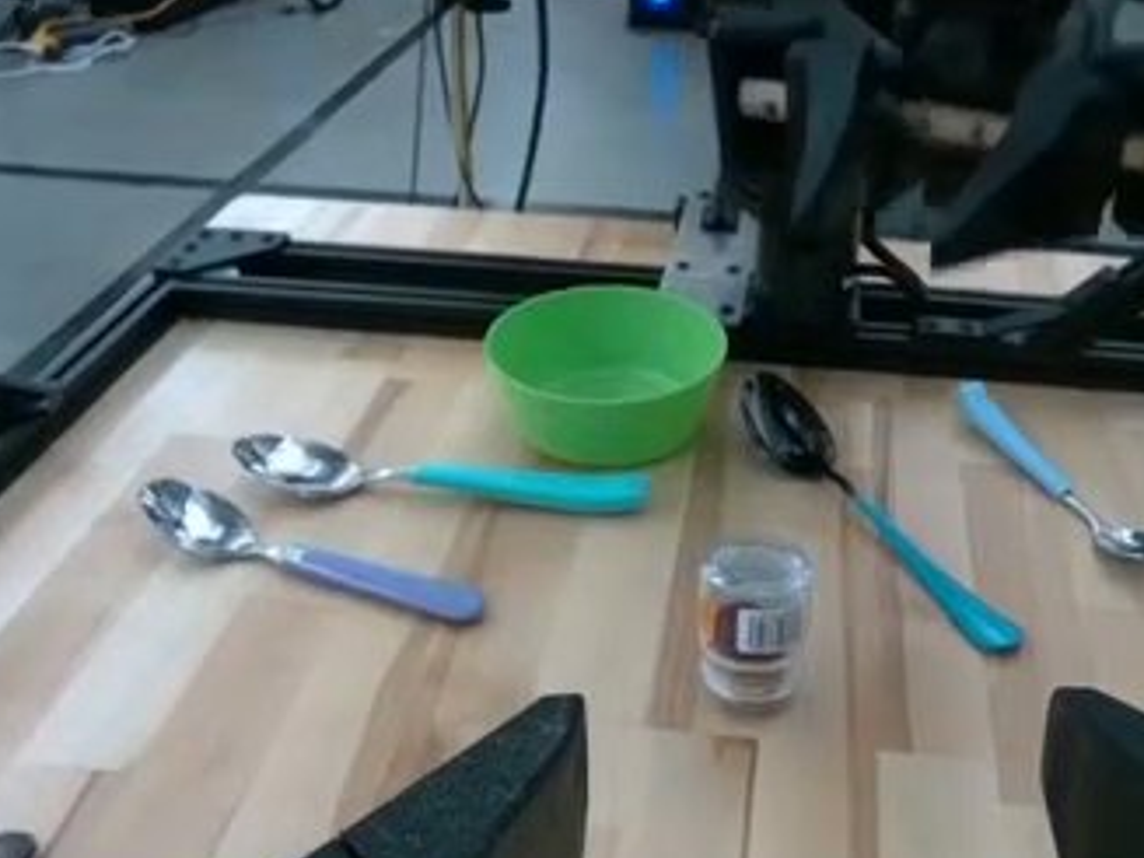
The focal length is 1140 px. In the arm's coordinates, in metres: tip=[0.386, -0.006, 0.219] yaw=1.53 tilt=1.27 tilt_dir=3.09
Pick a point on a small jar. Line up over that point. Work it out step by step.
Small jar: pixel (757, 569)
Where the gripper would land: below the image
Offset right in the image ≈ 0.009 m
Offset up in the image ≈ 0.245 m
Image right, in the arm's axes = (cos(yaw), sin(yaw)) = (cos(1.53), sin(1.53)) = (0.041, 0.999)
Image up, in the arm's axes = (-sin(yaw), cos(yaw)) = (-0.999, 0.041)
Move = offset right × image right + offset up × image up = 0.009 × (0.041, 0.999) + 0.245 × (-0.999, 0.041) = (-0.244, 0.019) m
New position = tip + move = (0.386, -0.006) + (-0.244, 0.019) = (0.142, 0.013) m
Length of the move = √((-0.244)² + 0.019²) = 0.245 m
Already lined up (within 0.02 m)? 0.245 ≥ 0.02, so no
